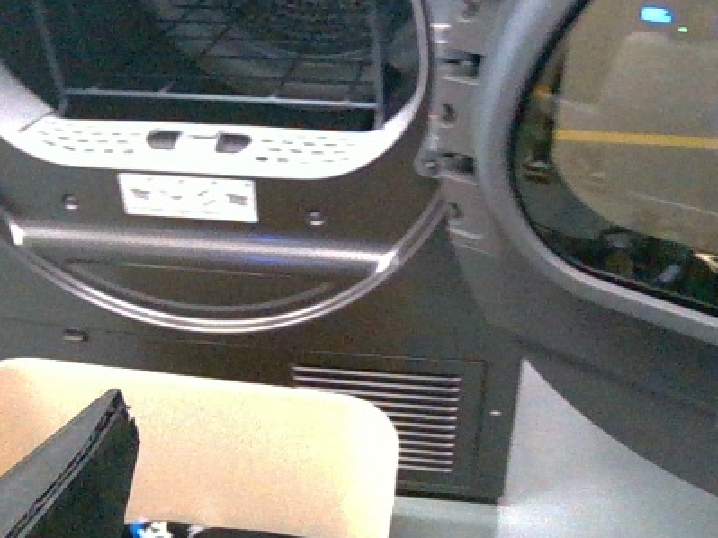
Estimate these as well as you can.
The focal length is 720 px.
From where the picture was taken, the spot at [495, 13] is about 0.39 m away.
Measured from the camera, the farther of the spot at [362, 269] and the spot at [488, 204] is the spot at [362, 269].
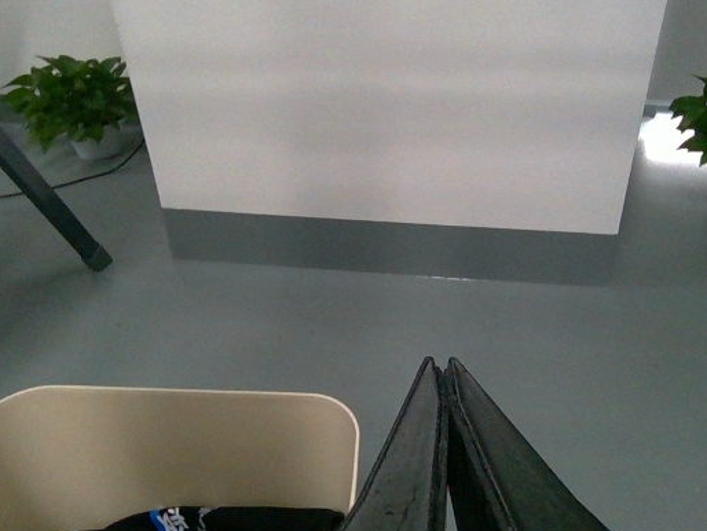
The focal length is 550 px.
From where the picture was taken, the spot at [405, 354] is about 0.89 m away.
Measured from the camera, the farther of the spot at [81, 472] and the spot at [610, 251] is the spot at [610, 251].
